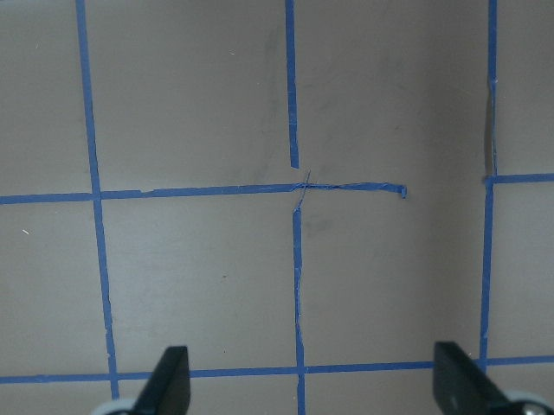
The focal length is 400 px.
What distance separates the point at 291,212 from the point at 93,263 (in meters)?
0.253

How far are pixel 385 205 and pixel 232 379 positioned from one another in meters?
0.296

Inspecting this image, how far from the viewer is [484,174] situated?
0.482 meters

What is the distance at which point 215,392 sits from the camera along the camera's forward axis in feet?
1.710

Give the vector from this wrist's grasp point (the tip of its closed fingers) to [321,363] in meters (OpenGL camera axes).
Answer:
(0.044, -0.141, -0.355)

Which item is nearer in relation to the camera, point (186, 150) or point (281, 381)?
point (186, 150)

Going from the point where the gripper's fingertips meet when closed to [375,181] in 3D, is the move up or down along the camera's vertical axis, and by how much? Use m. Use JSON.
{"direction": "up", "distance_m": 0.090}

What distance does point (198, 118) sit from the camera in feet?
1.554

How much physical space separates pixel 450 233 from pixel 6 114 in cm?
55.1

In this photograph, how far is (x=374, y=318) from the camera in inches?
19.97

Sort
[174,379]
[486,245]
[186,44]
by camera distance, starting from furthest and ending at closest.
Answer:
[486,245], [186,44], [174,379]

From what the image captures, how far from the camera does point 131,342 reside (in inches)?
20.14

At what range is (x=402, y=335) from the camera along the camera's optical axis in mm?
510

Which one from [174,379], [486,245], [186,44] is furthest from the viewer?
[486,245]

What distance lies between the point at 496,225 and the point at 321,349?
26.6 centimetres

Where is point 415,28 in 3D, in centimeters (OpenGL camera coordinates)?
(15.8, 20.7, -45.9)

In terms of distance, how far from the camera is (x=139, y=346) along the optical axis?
512mm

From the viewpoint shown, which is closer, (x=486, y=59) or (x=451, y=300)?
(x=486, y=59)

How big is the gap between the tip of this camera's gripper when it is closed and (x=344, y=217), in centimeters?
34.0

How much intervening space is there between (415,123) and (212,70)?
0.807 feet

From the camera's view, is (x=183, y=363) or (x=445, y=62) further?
(x=445, y=62)

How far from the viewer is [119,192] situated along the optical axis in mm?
486

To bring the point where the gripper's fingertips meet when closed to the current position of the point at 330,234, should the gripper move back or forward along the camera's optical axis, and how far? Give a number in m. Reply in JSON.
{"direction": "forward", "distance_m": 0.332}

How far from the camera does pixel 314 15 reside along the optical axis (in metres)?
0.457

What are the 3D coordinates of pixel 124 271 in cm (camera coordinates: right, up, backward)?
(-19.1, -7.7, -49.9)

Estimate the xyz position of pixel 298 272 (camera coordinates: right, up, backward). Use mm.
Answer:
(25, -79, -499)

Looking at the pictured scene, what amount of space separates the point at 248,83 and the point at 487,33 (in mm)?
281
